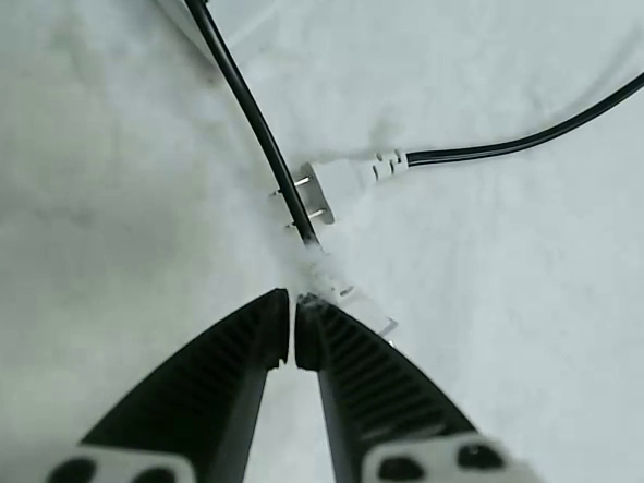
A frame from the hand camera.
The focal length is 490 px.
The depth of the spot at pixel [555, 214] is 0.194 m.
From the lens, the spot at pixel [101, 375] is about 0.171 m away.
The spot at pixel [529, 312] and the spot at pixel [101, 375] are 0.157 m apart.
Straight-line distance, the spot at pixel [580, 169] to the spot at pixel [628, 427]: 0.101 m.
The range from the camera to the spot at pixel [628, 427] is 0.194 m.
